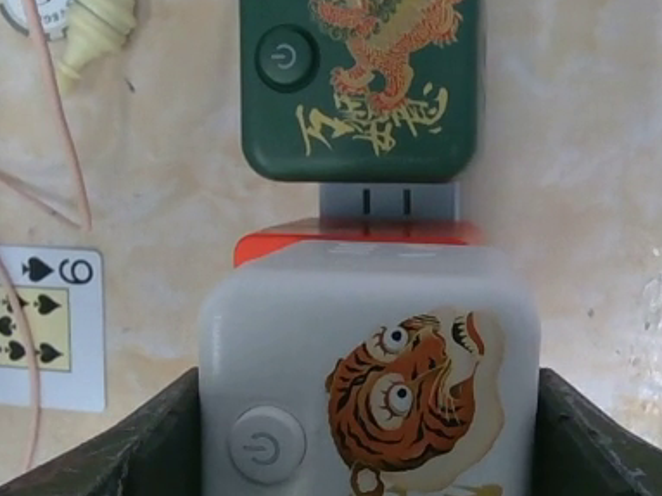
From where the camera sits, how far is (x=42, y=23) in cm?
28.1

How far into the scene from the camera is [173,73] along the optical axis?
0.275m

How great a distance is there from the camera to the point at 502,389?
0.114 metres

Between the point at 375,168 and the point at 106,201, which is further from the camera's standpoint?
the point at 106,201

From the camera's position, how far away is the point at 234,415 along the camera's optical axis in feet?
0.403

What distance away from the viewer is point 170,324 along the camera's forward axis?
28.5 centimetres

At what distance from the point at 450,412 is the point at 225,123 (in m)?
0.180

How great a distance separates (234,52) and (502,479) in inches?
7.70

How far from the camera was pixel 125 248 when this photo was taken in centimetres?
28.6

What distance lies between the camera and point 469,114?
0.170 m

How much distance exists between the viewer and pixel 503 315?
0.373ft

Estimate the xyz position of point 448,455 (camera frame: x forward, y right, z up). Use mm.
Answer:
(116, 19, -33)

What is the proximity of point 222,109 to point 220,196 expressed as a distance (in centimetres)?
3.1

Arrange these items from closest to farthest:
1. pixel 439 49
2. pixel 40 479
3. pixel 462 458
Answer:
pixel 40 479 → pixel 462 458 → pixel 439 49

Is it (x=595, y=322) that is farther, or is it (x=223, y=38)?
(x=223, y=38)

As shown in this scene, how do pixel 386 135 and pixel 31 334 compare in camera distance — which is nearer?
pixel 386 135

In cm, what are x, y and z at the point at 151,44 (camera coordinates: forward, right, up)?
(27.6, -6.3, 7.2)

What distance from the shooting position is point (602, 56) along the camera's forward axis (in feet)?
0.789

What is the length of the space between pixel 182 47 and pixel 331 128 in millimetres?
119

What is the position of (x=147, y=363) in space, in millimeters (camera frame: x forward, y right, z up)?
(289, -69, -44)

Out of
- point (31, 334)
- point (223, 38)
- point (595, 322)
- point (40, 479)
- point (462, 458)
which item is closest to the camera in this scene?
point (40, 479)

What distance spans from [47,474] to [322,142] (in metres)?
0.103
